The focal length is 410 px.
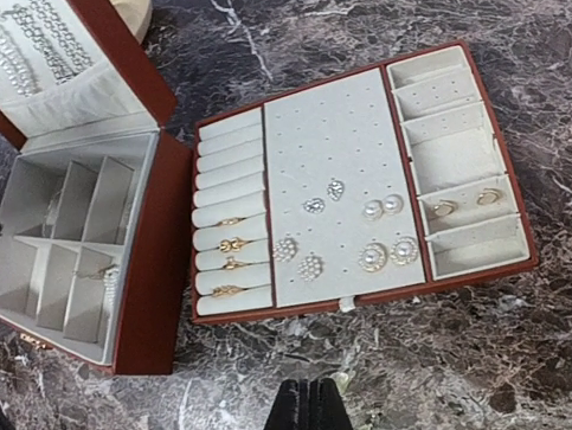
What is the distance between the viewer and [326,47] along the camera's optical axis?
1.027 ft

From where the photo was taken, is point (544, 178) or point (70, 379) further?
point (70, 379)

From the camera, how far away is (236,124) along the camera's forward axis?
297 millimetres

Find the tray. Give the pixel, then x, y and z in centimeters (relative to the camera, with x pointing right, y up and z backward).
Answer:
(329, 111), at (2.9, 6.9, -26.4)

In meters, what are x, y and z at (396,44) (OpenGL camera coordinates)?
(0.084, 0.131, -0.285)

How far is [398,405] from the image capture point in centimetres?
21.1

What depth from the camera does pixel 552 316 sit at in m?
0.188

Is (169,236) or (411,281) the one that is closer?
(411,281)

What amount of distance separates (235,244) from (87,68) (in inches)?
6.78

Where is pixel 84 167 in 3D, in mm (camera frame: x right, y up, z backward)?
(-201, 45, -370)

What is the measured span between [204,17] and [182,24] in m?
0.030

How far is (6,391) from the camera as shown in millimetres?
367

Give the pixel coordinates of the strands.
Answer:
(27, 34)

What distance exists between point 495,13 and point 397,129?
0.452ft

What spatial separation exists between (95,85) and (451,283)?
276 mm

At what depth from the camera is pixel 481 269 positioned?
193 mm

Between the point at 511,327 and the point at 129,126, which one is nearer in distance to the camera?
the point at 511,327

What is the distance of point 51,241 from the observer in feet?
1.091

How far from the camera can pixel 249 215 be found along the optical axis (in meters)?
0.268
